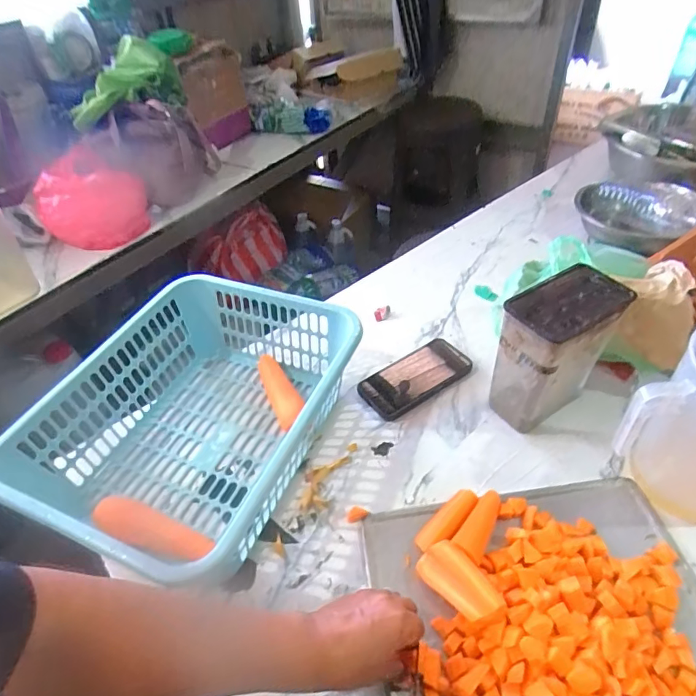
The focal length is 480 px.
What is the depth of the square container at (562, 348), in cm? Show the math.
Edge pixels: (590, 266), (501, 418)
Actual span parallel to the image plane ≈ 22.2 cm
Span in the image = √((590 - 501)² + (418 - 266)²) = 176 px
Distance from the camera = focal length × actual span / span in the image = 480 × 22.2 / 176 = 60.5 cm
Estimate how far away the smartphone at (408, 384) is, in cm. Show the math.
Edge pixels: (369, 406), (459, 350)
Actual span parallel to the image plane ≈ 16.0 cm
Span in the image = √((459 - 369)² + (406 - 350)²) = 106 px
Distance from the camera = focal length × actual span / span in the image = 480 × 16.0 / 106 = 72.5 cm
